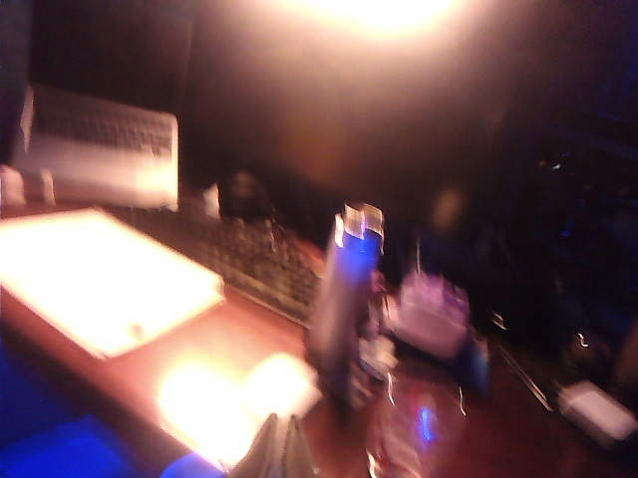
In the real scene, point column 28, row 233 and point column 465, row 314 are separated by 27.2 inches, point to point.
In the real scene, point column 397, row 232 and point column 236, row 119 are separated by 16.9 inches, point to point.
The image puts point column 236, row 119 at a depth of 39.1 inches.
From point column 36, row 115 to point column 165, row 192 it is 11.7 inches.
